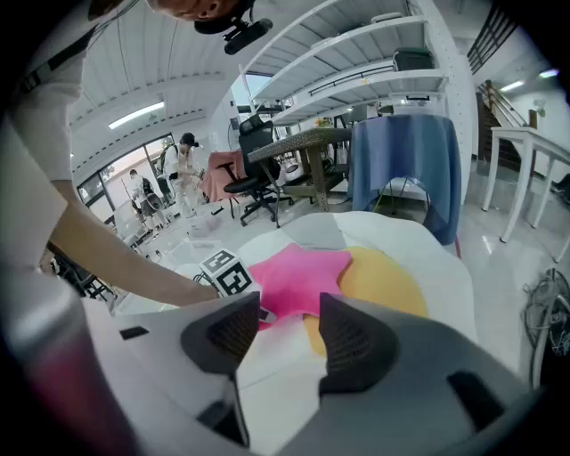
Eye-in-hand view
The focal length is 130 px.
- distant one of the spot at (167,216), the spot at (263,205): The spot at (167,216).
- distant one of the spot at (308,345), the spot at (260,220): The spot at (260,220).
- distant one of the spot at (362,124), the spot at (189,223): The spot at (189,223).
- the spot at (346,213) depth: 0.7m.
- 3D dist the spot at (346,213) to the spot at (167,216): 4.4m.
